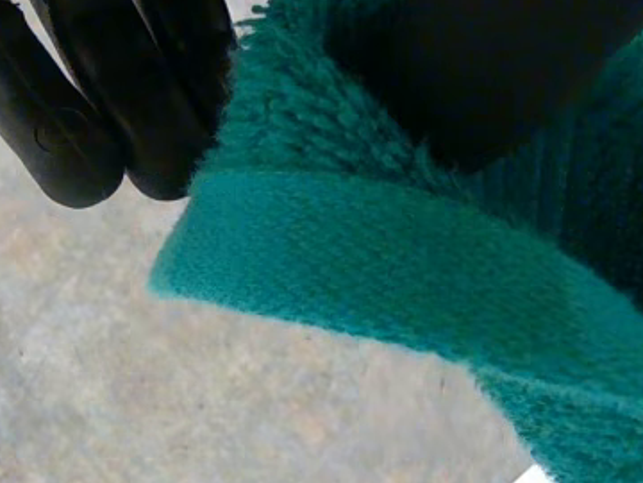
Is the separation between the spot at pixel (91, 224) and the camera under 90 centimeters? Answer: Yes.
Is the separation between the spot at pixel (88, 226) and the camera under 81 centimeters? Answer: Yes.
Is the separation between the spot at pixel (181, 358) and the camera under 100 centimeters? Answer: Yes.
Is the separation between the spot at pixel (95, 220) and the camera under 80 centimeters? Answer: Yes.
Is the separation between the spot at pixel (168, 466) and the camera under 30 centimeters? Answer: No.
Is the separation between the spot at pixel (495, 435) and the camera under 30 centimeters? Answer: No.
